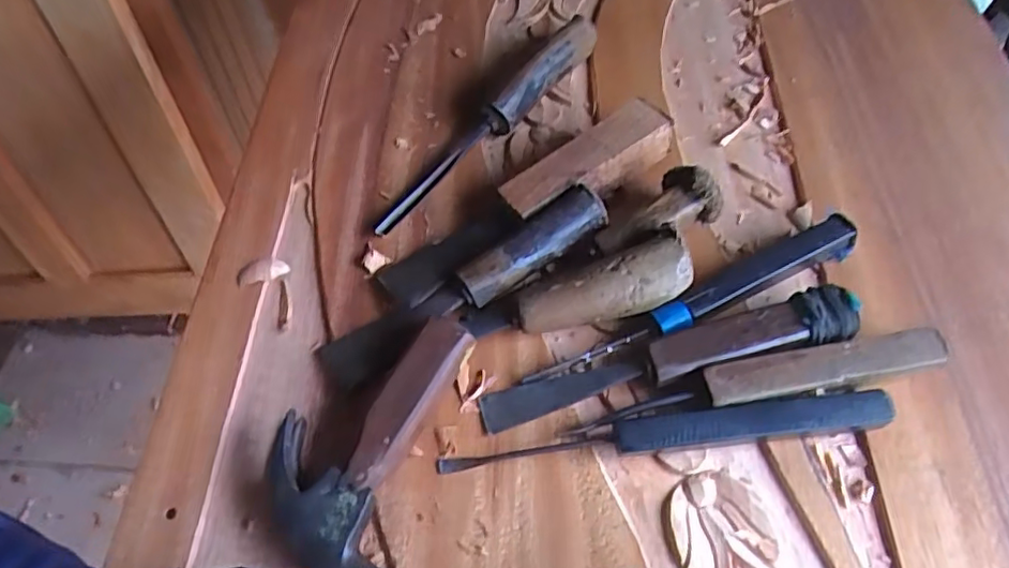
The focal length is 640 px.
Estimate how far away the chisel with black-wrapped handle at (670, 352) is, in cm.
36.7
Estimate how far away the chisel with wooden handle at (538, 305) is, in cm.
38.2
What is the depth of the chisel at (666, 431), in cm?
34.9
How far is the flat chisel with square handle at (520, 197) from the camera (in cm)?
42.7
